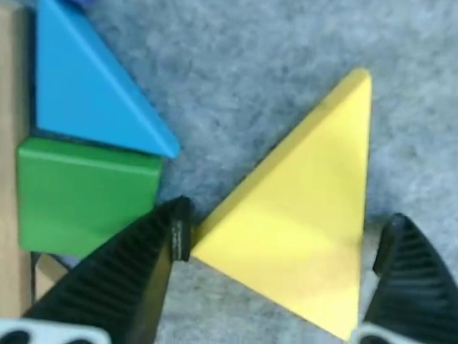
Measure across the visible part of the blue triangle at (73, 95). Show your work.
Actual span ~ 2.4 cm
Endpoints: (37, 123), (118, 62)
Apparent span = sqrt((118 - 37)**2 + (123 - 62)**2) = 101 px
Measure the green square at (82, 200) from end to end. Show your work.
Actual span ~ 3.4 cm
Endpoints: (18, 191), (148, 211)
Apparent span = sqrt((148 - 18)**2 + (211 - 191)**2) = 132 px
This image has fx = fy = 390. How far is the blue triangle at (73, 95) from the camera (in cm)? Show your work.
Depth = focal length * actual span / apparent span = 390 * 2.4 / 101 = 9.3 cm
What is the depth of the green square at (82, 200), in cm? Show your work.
Depth = focal length * actual span / apparent span = 390 * 3.4 / 132 = 10.0 cm
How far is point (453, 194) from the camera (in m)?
0.109
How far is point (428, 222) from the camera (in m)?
0.115
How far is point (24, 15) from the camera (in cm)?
8.7
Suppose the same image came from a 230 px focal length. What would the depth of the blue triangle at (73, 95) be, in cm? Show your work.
Depth = focal length * actual span / apparent span = 230 * 2.4 / 101 = 5.5 cm
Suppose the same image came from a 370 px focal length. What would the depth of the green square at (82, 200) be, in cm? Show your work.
Depth = focal length * actual span / apparent span = 370 * 3.4 / 132 = 9.5 cm
